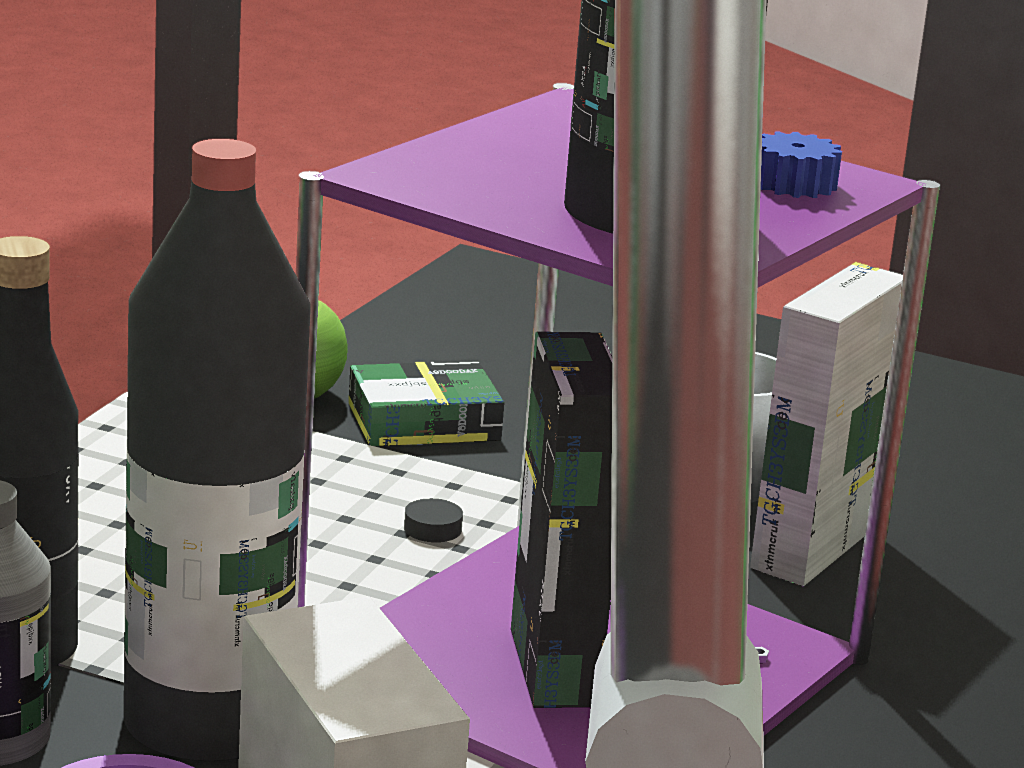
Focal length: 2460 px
Question: What is the depth value of the box at (425,403)?
Answer: Looks like 1.61 meters.

Question: What is the depth value of the spot at (702,245)?
Answer: Looks like 0.88 meters.

Question: What is the depth value of the spot at (411,641)?
Answer: Looks like 1.36 meters.

Question: What is the depth value of the cap at (433,520)?
Answer: Looks like 1.48 meters.

